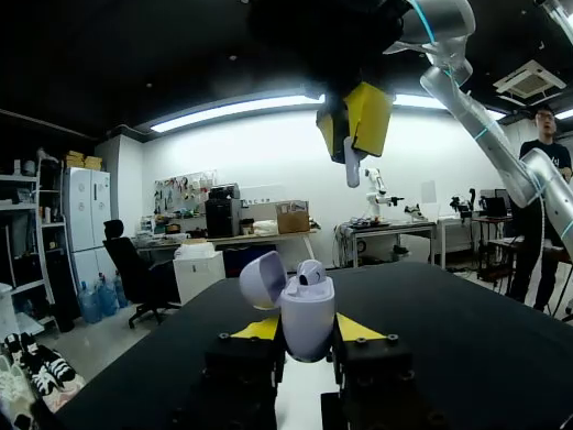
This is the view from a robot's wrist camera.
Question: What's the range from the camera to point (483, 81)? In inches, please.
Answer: 93.9 in

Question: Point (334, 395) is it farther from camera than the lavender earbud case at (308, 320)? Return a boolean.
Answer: True

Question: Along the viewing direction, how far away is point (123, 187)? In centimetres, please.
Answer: 303.0 cm

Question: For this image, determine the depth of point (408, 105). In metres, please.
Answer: 2.793 m

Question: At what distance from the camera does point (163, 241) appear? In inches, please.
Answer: 110.7 in

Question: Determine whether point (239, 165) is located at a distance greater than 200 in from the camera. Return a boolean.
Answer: False

